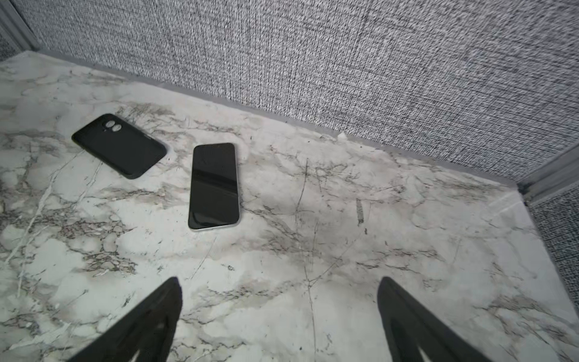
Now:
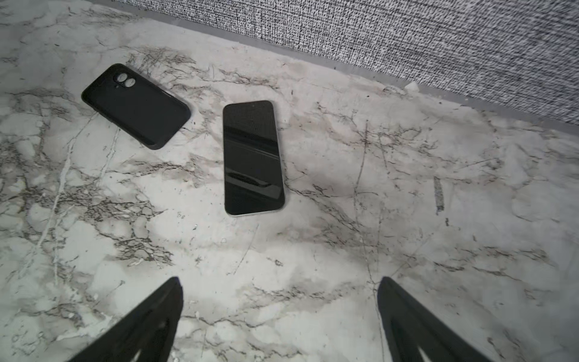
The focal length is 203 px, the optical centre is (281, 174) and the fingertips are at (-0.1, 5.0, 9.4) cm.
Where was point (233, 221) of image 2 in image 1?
[195, 235]
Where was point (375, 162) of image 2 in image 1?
[313, 188]
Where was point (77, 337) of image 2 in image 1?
[31, 345]
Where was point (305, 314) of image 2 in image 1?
[250, 310]
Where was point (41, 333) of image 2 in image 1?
out of view
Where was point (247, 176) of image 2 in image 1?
[209, 199]
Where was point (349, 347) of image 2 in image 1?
[287, 335]
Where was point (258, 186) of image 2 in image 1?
[218, 207]
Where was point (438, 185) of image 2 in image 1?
[359, 204]
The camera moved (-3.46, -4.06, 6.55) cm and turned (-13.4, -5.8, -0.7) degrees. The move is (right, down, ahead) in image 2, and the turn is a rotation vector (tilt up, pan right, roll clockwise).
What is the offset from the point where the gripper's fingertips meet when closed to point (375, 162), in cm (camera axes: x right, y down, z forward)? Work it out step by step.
Match in image 1: (313, 188)
Lens distortion: small
Corrected for the turn = (313, 188) rotated by (13.4, 5.8, 0.7) degrees = (335, 140)
Disparity in x = 335 − 375 = -40 px
Pixels from centre = 335 − 281 = 54 px
Depth = (focal length × move right − pixels from centre × move ahead) ÷ disparity = (203 × (-3.46) − 54 × 6.55) ÷ (-40) = (-702.38 − 353.7) ÷ (-40) = -1056.08 ÷ (-40) = 26.4 cm
Right of the camera ≈ 12.3 cm
Down from the camera ≈ -1.4 cm
From the fingertips = (right, down, depth) − fingertips = (12.3, -1.4, 26.4) − (-0.1, 5.0, 9.4) = (12.4, -6.4, 17.0) cm
Between the fingers? no
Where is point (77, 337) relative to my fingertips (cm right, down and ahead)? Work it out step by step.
Match in image 1: (31, 345)
Lens distortion: small
Corrected for the turn = (31, 345) rotated by (13.4, 5.8, 0.7) degrees = (103, 262)
Disparity in y = 262 − 337 = -75 px
Pixels from centre = 262 − 174 = 88 px
Depth = (focal length × move down − pixels from centre × move ahead) ÷ disparity = (203 × (-4.06) − 88 × 6.55) ÷ (-75) = (-824.18 − 576.4) ÷ (-75) = -1400.58 ÷ (-75) = 18.7 cm
Right of the camera ≈ -18.9 cm
Down from the camera ≈ 14.2 cm
From the fingertips = (right, down, depth) − fingertips = (-18.9, 14.2, 18.7) − (-0.1, 5.0, 9.4) = (-18.8, 9.2, 9.3) cm
Between the fingers? no
